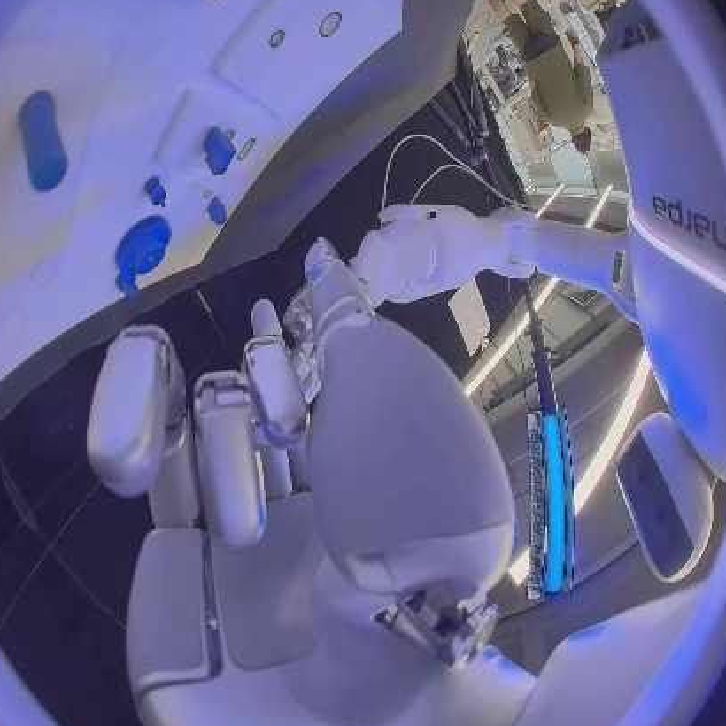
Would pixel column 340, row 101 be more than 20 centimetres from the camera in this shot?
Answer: yep
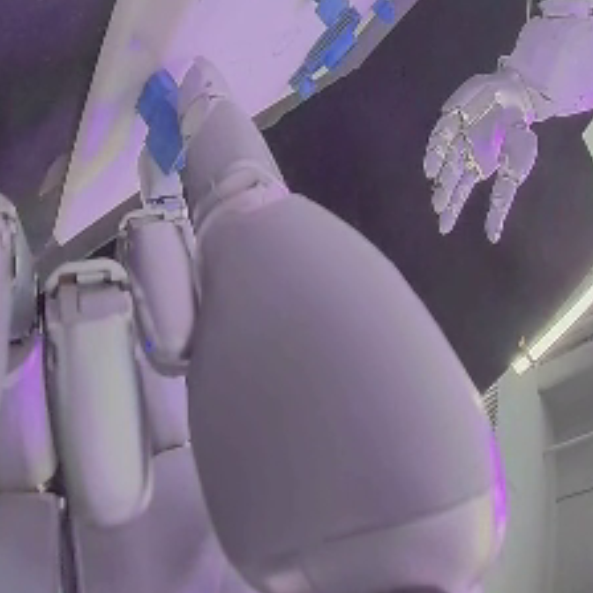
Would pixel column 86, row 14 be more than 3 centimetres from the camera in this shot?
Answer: yep
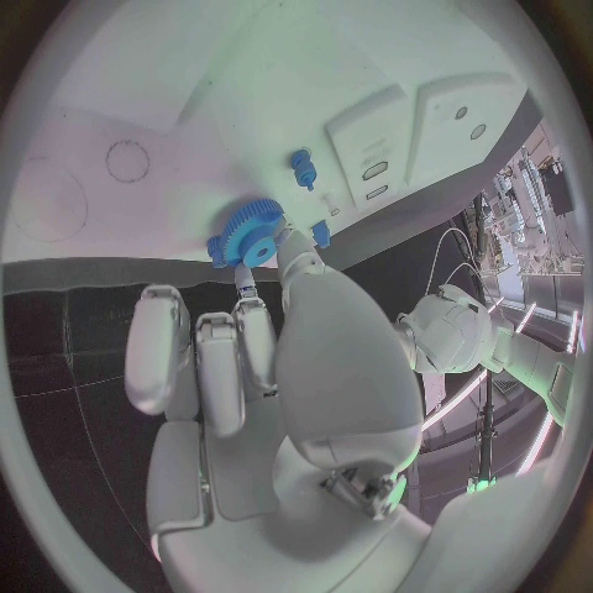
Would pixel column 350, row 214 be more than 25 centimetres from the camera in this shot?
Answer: nope
